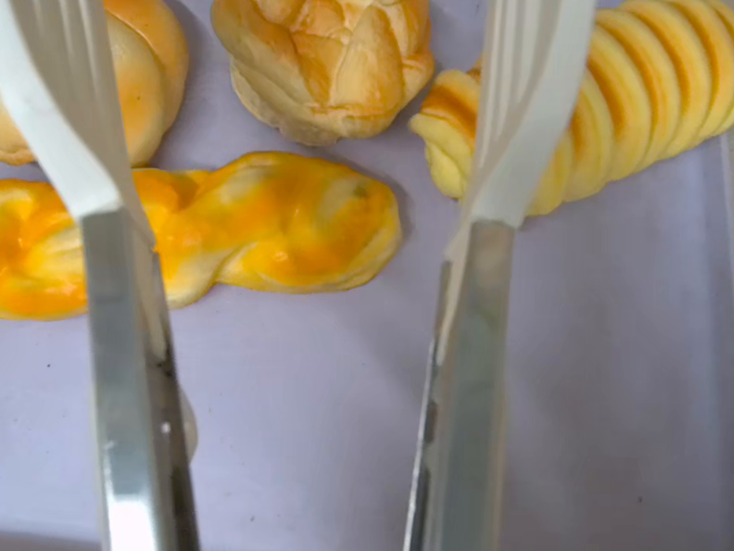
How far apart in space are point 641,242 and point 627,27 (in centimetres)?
8.2

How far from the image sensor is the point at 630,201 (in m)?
0.26

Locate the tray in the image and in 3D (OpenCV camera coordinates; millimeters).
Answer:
(329, 464), at (-15, 67, 194)

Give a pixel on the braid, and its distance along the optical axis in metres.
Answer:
(273,234), 0.189 metres

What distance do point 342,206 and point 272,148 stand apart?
0.177 feet

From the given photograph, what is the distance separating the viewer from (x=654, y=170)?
0.864ft

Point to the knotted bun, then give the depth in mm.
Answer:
(155, 62), 194 mm

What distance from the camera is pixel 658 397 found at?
0.23m

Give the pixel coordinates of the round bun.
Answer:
(322, 30)

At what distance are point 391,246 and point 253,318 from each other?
0.193ft

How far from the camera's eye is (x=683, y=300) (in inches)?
9.66

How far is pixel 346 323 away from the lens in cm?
21.1

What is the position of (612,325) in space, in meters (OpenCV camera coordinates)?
(0.101, 0.021, 0.235)

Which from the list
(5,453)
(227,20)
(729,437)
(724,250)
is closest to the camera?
(5,453)

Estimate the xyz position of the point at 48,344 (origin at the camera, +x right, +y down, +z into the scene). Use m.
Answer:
(-0.120, 0.024, 0.185)

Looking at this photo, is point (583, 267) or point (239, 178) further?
point (583, 267)

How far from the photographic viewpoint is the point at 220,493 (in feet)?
0.60

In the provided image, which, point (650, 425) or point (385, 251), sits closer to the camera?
point (385, 251)

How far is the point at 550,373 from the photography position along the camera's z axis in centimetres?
22.3

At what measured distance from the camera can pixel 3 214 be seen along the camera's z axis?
170 millimetres

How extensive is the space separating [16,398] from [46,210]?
65 millimetres

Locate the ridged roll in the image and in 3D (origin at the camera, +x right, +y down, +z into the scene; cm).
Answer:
(650, 79), at (10.7, -6.9, 22.6)
